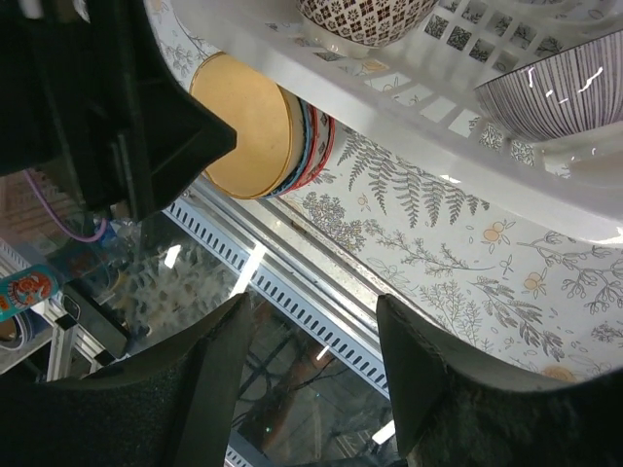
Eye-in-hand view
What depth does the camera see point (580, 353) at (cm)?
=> 35.3
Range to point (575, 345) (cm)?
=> 35.2
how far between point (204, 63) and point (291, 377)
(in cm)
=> 41.2
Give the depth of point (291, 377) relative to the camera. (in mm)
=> 534
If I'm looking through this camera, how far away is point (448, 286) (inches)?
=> 15.2
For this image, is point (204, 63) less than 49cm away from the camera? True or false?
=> true
